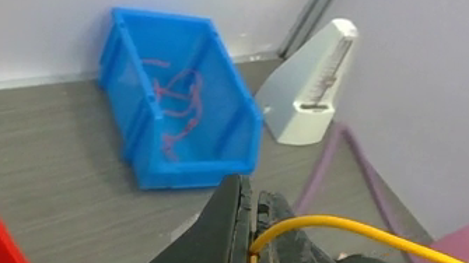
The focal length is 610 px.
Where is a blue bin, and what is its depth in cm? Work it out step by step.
Position in the image: (181, 101)
Endpoints: (113, 113), (237, 73)
Span in the image = √((237 − 113)² + (113 − 73)²) = 130 px
True span ≈ 17.4 cm
Depth = focal length × true span / span in the image = 610 × 17.4 / 130 = 81.6 cm
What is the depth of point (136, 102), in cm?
74.9
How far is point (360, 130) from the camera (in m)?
1.078
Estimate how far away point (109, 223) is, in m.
0.701
